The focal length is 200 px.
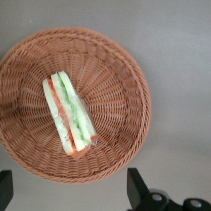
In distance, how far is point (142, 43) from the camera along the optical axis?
0.376 m

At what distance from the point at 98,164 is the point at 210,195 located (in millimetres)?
286

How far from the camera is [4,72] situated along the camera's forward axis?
1.085ft

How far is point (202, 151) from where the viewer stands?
44.0 centimetres

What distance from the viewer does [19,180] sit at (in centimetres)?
44.9

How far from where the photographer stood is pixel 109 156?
398 mm

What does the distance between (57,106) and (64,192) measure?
0.806 feet

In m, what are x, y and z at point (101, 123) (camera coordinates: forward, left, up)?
(0.398, 0.010, -0.036)

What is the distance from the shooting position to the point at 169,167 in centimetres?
44.8

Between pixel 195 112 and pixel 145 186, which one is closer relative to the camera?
pixel 145 186

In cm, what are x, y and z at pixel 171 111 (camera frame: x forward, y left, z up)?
(41.3, -13.7, -1.2)

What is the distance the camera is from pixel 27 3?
0.352m

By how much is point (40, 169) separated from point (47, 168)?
0.014 meters

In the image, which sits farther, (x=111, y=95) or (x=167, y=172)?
(x=167, y=172)

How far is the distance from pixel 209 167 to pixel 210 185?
4.9cm

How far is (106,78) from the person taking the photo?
0.375 meters

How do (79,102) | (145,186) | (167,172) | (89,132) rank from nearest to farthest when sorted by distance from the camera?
(145,186)
(89,132)
(79,102)
(167,172)

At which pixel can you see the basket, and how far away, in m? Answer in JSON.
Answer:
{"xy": [122, 72], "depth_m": 0.355}
